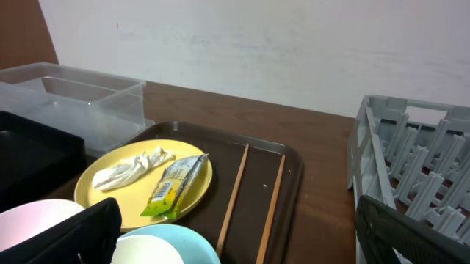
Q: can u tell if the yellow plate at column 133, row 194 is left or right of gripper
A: left
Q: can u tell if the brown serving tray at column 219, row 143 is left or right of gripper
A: left
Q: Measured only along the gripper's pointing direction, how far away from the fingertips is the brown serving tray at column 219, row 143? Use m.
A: roughly 0.329m
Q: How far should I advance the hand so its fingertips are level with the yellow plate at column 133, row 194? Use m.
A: roughly 0.190m
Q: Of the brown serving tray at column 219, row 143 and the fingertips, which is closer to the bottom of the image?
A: the fingertips
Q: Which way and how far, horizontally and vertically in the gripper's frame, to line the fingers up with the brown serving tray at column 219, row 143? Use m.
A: left by 0.028m, then down by 0.138m
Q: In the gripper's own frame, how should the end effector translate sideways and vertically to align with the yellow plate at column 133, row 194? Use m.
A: left by 0.139m, then down by 0.146m
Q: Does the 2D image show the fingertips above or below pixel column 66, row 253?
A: above
